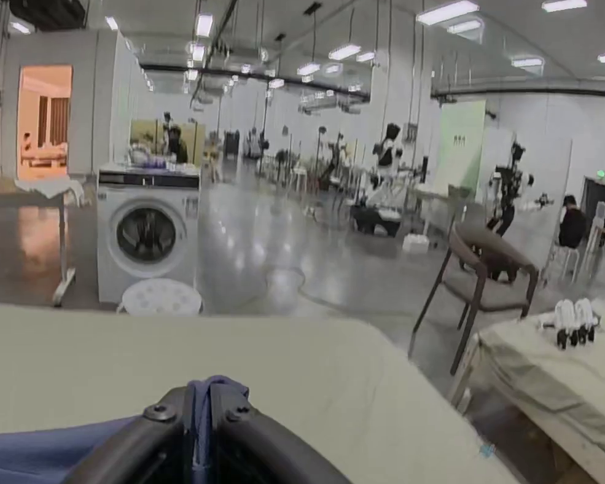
Compare the depth of pixel [442, 424] and pixel [128, 398]; which is closer to the camera? Reply in plain English.
Pixel [128, 398] is the nearer one.

Camera-to-pixel [5, 355] range? Reply in plain English.
Maybe 0.54 metres.

Tell me how far into the scene pixel [239, 242] sits, measured from the camera. Reply in plain English.
It's roughly 3.73 metres from the lens.

I'm checking: pixel [110, 234] further than 3 metres from the camera? Write 1 for yes and 0 for no.
0

